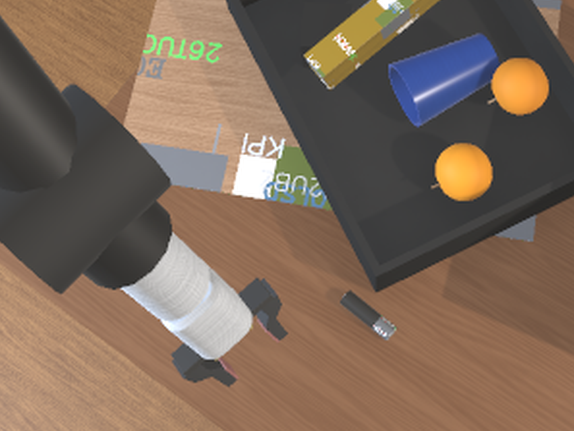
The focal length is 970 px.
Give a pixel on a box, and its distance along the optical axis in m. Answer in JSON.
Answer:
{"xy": [387, 14], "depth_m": 1.044}

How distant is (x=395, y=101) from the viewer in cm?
113.3

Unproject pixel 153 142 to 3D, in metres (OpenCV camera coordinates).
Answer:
(-0.158, -0.087, 1.148)

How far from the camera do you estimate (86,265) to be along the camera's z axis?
59.6 cm

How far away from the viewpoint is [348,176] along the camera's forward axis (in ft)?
3.642

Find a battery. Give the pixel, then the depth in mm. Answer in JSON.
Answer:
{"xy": [368, 316], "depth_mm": 1046}

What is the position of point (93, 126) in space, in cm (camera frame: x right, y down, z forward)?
(-11.3, -5.2, 56.7)

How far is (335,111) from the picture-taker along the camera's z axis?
3.727 feet

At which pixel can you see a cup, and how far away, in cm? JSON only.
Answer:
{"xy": [443, 76], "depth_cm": 106.0}

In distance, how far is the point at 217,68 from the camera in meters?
1.169

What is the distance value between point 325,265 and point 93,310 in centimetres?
26.5

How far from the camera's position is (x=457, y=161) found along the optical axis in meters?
1.039

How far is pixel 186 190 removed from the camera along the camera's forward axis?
112.7cm

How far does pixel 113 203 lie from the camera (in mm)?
576
